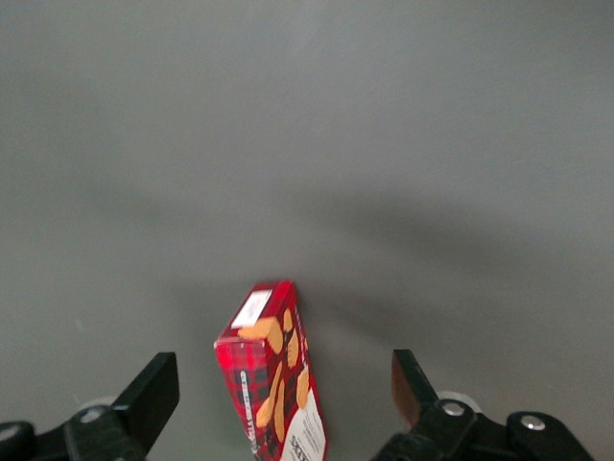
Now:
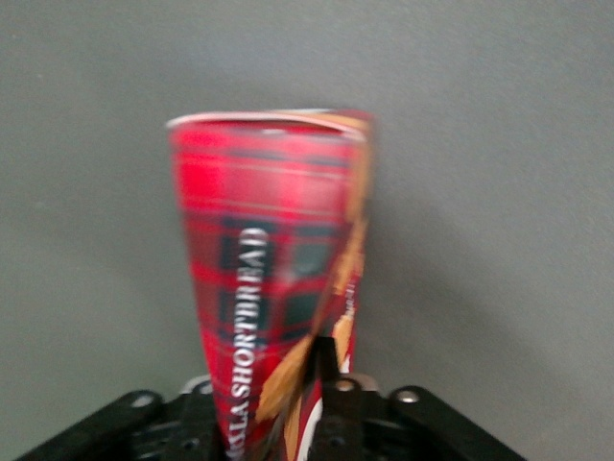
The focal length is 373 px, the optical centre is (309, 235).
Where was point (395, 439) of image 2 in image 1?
on the gripper
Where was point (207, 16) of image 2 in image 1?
[185, 263]
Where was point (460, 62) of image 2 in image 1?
[293, 250]
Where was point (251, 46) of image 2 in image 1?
[207, 269]
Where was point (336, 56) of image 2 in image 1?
[243, 262]
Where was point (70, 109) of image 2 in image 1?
[140, 315]
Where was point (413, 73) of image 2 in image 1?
[277, 259]
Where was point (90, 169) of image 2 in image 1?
[158, 338]
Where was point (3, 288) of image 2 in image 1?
hidden
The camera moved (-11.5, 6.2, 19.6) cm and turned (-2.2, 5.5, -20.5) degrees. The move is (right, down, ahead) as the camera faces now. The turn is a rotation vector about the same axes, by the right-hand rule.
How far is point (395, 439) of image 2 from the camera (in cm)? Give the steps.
Same point in image 1: it moves with the camera, so can't triangulate
Depth ≈ 10.3 cm
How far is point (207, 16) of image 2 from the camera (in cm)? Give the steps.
Same point in image 1: (185, 263)
Lens distortion: small
Without the rotation = (185, 263) rotated by (2.2, -5.5, 20.5) degrees = (145, 196)
Disparity in y = 196 - 16 = 180 px
Pixels from centre = 196 - 235 = -39 px
Depth = (focal length × move down - pixels from centre × move ahead) / disparity = (373 × 6.2 - (-39) × 19.6) / 180 = (2312.6 - (-764.4)) / 180 = 3077 / 180 = 17.1 cm
